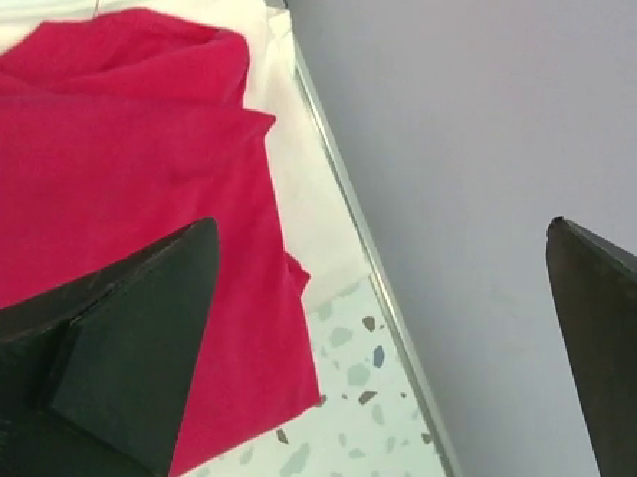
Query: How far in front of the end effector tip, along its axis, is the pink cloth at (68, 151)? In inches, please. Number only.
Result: 3.3
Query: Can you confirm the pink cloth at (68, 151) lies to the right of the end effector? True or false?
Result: false
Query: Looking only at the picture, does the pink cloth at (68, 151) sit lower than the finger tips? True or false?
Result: false
